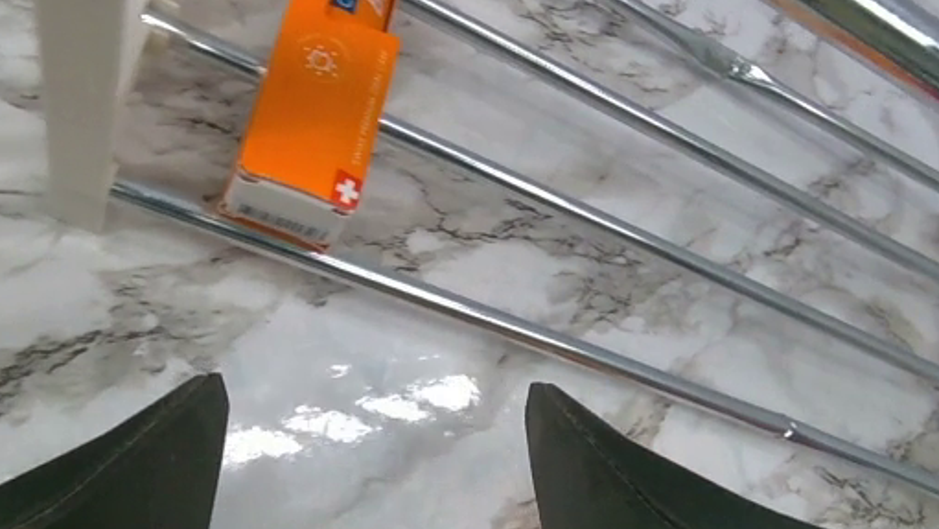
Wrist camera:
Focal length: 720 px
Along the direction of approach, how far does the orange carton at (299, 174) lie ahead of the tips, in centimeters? 7 cm.
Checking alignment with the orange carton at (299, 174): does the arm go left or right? Left.
